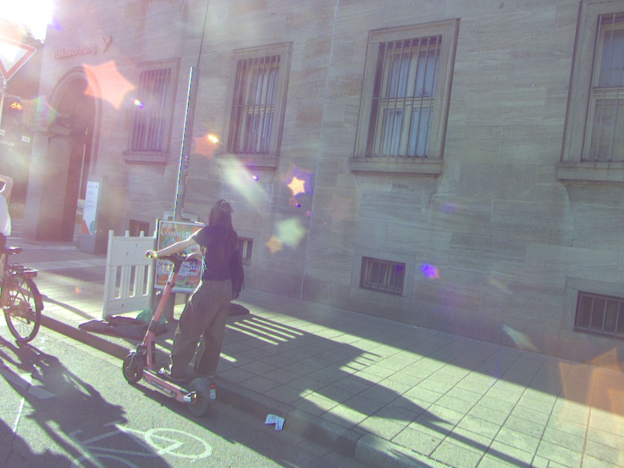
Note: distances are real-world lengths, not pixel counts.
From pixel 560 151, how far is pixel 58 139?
46.2 ft

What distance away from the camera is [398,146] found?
25.7 feet

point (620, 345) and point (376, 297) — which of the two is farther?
point (376, 297)

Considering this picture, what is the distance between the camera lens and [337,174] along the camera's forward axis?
320 inches

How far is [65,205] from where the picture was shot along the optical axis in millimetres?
14988

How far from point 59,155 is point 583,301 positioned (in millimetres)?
14685

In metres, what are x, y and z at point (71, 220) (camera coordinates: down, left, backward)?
(-0.41, 7.76, -15.13)

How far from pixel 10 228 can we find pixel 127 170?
6973mm

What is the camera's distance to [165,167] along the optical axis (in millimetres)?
10930

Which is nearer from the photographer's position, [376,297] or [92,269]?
[376,297]

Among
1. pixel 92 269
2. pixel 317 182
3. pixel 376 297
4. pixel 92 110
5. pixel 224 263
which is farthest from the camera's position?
pixel 92 110

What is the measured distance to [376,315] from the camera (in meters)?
7.48

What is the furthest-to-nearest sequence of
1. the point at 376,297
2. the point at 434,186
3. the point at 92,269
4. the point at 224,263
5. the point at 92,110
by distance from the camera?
the point at 92,110 > the point at 92,269 > the point at 376,297 > the point at 434,186 > the point at 224,263

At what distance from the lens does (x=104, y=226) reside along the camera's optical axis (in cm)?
1214

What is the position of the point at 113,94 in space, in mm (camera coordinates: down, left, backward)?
(-3560, 5269, -12390)

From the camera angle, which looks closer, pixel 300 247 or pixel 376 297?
pixel 376 297

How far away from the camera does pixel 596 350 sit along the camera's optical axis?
5.67 metres

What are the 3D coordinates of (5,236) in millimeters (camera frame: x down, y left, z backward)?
(27, 3293, -5090)

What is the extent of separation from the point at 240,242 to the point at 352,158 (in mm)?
4204

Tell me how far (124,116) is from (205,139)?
126 inches

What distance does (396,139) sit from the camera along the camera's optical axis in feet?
25.7

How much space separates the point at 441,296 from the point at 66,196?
12.9 m

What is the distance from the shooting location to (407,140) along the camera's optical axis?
7.68 metres
